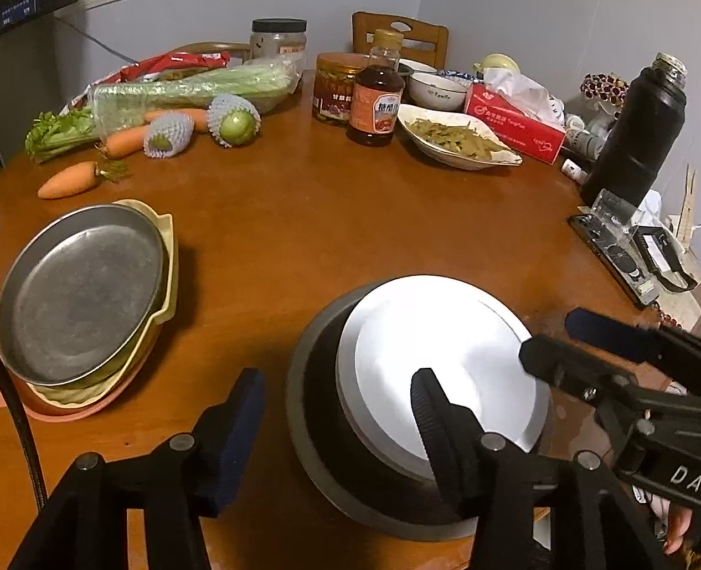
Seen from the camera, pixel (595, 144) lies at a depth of 48.7cm.
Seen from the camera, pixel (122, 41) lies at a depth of 80.6cm.
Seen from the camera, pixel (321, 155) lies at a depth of 37.7cm.
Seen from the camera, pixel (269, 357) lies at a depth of 20.5cm.
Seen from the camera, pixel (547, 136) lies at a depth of 45.9cm.
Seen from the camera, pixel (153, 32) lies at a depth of 84.8cm.
